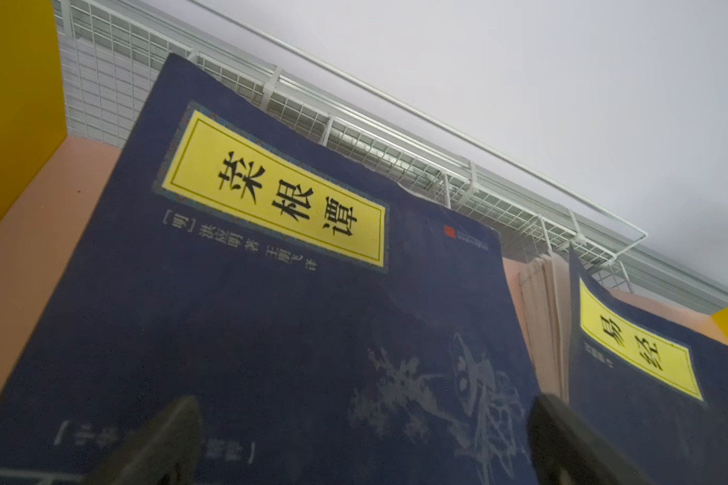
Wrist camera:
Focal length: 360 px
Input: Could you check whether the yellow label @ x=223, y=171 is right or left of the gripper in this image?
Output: left
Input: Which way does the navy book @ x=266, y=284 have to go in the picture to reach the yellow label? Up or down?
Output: up
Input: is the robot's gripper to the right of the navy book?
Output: yes
